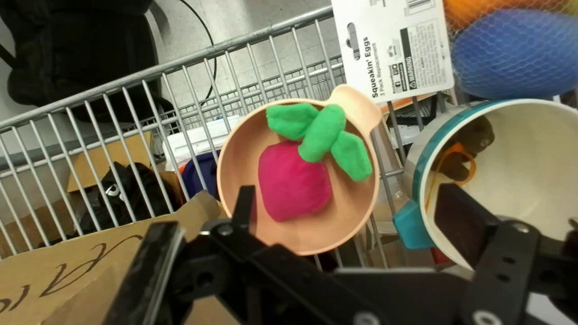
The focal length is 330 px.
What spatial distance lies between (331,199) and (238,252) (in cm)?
18.7

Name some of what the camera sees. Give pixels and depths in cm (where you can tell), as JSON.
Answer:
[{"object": "plushie", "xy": [293, 184], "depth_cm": 23.7}, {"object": "teal band", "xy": [426, 158]}]

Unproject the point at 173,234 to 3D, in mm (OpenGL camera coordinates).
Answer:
(-38, -23, -109)

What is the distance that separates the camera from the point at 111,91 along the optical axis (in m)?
0.313

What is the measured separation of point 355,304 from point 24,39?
2.667 feet

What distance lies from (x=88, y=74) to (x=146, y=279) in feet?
2.365

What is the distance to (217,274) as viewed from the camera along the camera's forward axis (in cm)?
11.5

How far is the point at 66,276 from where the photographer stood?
9.01 inches

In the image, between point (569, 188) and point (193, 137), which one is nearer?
point (569, 188)

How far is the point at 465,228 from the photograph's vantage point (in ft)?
0.445

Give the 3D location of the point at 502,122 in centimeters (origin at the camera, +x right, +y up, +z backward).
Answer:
(16.1, 3.0, -24.8)

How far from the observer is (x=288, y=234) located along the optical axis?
27.3 cm

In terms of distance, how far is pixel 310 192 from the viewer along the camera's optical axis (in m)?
0.239

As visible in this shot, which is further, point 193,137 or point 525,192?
point 193,137

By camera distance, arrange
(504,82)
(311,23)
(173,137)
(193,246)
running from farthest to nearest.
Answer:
(173,137)
(311,23)
(504,82)
(193,246)

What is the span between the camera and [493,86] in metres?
0.216

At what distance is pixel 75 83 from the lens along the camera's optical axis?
653mm

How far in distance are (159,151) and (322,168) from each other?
642 millimetres
